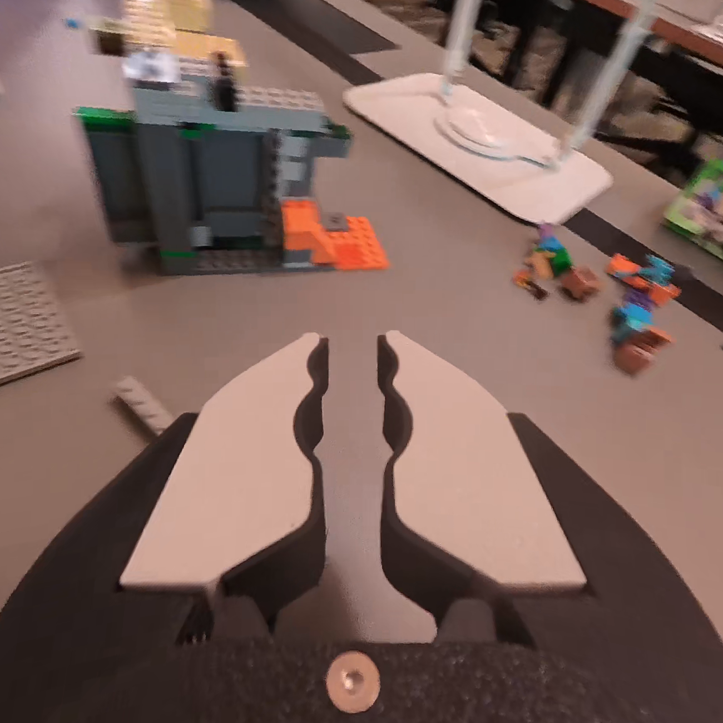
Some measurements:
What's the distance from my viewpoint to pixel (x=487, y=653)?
5.2 cm

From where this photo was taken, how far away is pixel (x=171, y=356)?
20.8 cm

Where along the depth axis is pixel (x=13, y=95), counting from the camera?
30.6 cm

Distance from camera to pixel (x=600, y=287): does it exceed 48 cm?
no

